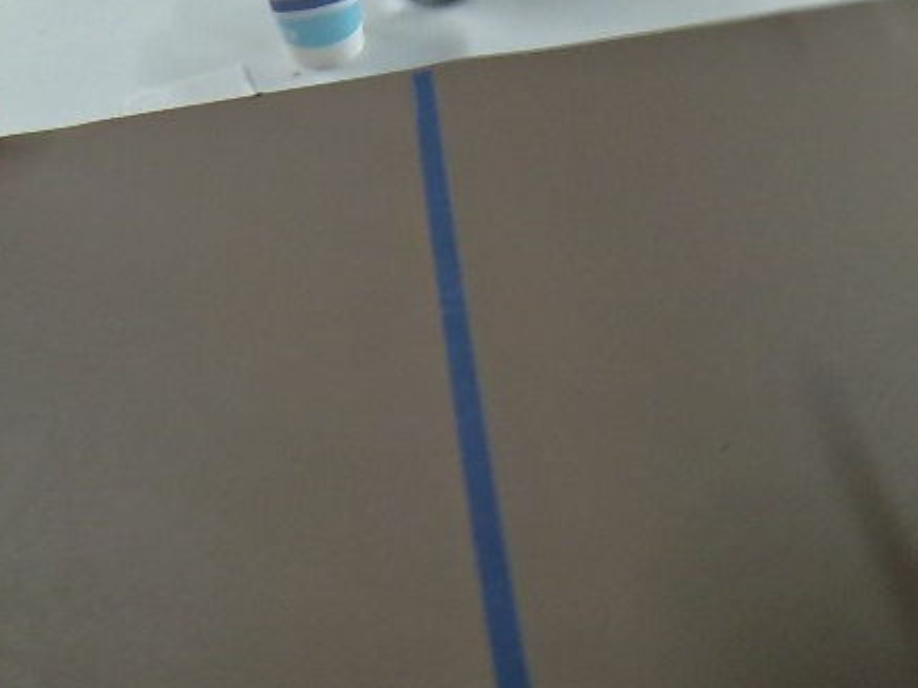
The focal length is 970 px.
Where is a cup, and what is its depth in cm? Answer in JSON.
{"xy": [315, 7], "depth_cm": 54.3}
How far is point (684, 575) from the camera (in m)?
0.289
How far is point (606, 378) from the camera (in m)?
0.333
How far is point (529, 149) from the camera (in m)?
0.402
